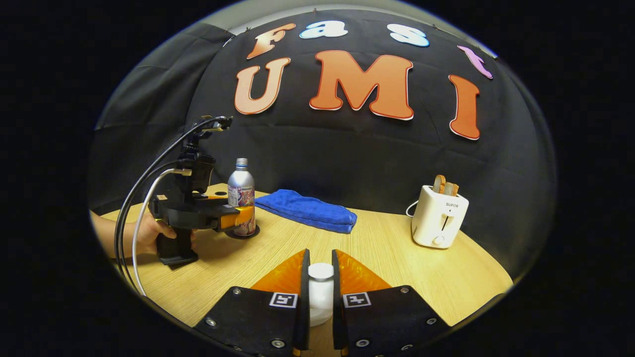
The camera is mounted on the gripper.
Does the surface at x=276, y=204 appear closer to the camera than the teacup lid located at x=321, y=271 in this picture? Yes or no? no
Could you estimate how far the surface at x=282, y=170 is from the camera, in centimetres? 62.6 cm
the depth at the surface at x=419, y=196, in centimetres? 47.6 cm
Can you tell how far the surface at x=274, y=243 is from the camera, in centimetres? 35.1 cm
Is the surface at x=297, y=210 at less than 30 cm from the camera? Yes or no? no
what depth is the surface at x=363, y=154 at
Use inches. 20.5 in
